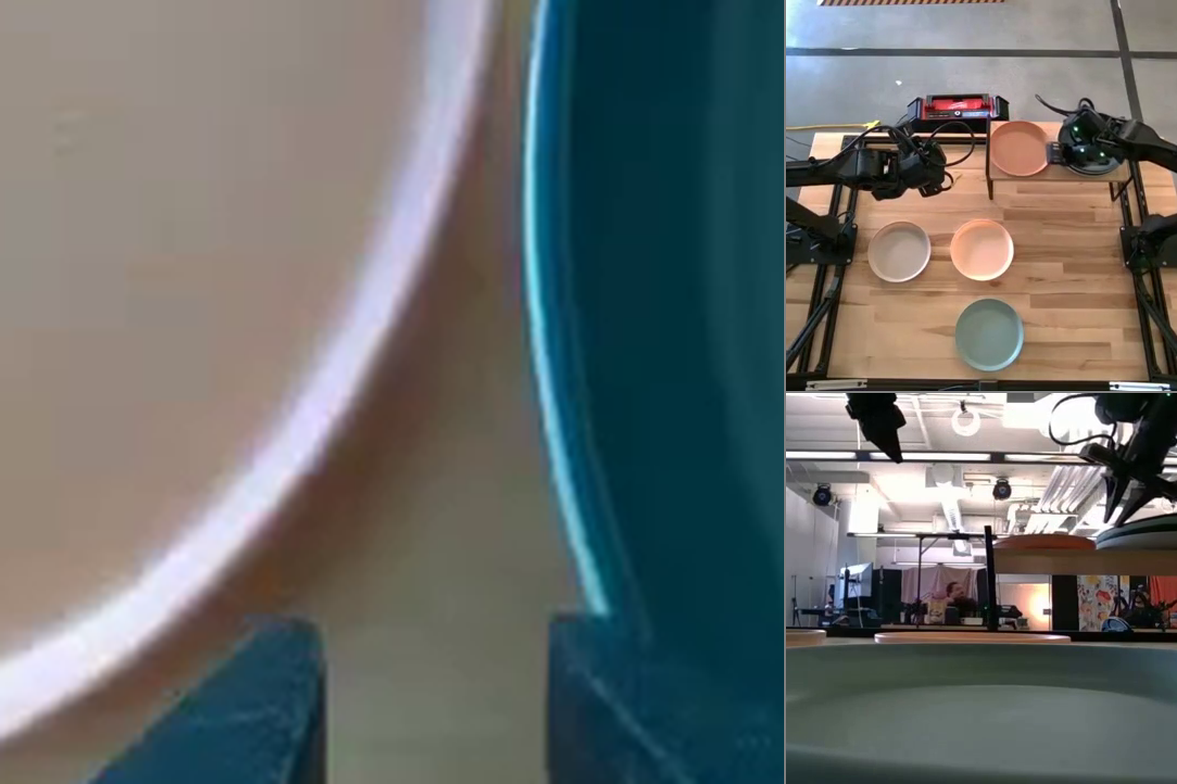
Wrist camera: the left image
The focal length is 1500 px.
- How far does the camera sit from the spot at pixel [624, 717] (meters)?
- 0.09 meters
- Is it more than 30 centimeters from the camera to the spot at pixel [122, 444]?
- Nope
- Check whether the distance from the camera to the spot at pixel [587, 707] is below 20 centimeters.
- Yep
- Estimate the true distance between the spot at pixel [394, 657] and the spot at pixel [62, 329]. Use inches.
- 6 inches
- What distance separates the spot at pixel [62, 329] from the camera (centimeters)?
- 18 centimeters
